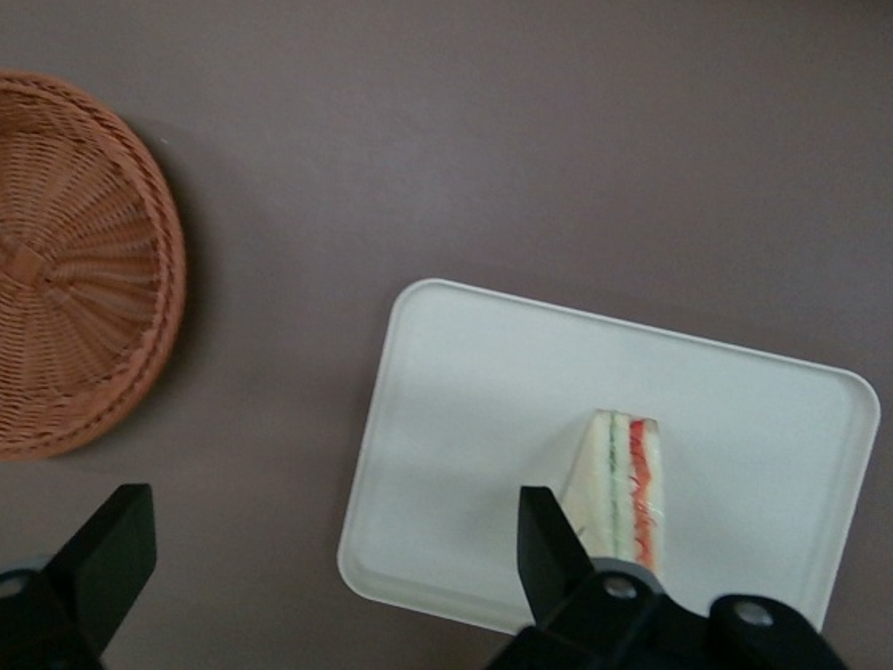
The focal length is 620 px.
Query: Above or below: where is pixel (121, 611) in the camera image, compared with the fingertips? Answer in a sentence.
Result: In the camera image, pixel (121, 611) is below the fingertips.
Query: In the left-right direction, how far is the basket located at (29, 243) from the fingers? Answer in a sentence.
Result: The sideways correction needed to align the end effector with the basket is 27.6cm left.
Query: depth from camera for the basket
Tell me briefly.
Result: The basket sits 49.9cm from the camera.
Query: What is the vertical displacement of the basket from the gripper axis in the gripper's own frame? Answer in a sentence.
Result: In the wrist view, the vertical jog that puts the tool tip in line with the basket is 3.8cm up.
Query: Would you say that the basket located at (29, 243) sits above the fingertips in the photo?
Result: Yes.
